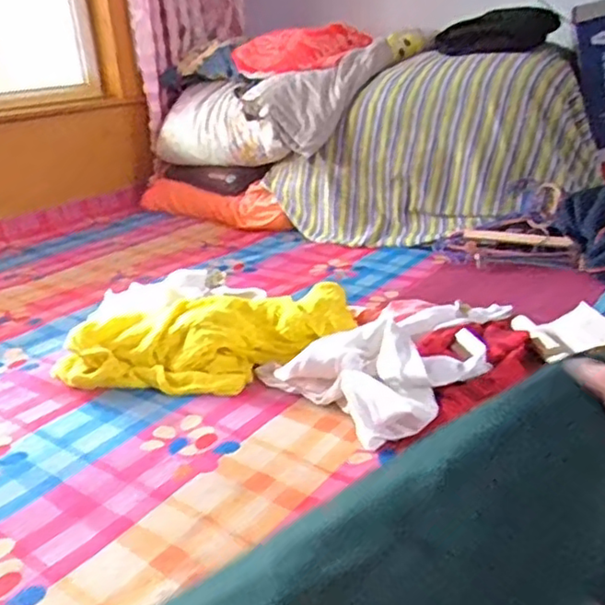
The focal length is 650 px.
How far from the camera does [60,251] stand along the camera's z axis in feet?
6.907

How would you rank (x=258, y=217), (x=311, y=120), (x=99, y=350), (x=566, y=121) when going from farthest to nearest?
(x=258, y=217)
(x=311, y=120)
(x=566, y=121)
(x=99, y=350)

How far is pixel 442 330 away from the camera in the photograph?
3.723 ft

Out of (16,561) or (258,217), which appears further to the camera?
(258,217)

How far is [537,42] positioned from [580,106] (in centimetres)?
26.6

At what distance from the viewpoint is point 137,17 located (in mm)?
2264

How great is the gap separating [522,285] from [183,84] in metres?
1.513

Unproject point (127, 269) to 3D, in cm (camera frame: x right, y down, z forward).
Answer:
(-47.4, -9.0, 178.0)

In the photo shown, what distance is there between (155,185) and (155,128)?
0.251 m

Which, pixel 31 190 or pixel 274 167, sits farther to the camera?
pixel 31 190

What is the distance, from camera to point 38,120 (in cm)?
225.9

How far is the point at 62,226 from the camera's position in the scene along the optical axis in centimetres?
219.6

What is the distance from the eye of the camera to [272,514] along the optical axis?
82.0cm

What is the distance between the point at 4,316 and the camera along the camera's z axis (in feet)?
4.935

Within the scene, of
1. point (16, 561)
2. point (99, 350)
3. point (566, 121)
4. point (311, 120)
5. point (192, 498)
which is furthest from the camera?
point (311, 120)

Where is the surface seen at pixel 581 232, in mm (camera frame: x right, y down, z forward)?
(657, -165, 1534)

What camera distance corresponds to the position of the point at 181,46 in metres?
2.454

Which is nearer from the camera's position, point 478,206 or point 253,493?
point 253,493

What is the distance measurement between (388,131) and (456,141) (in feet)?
0.649

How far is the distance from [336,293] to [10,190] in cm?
150.7

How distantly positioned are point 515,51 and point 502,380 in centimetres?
116.5

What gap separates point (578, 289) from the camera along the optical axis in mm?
1498

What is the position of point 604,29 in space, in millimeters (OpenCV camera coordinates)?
(832, -753, 1792)
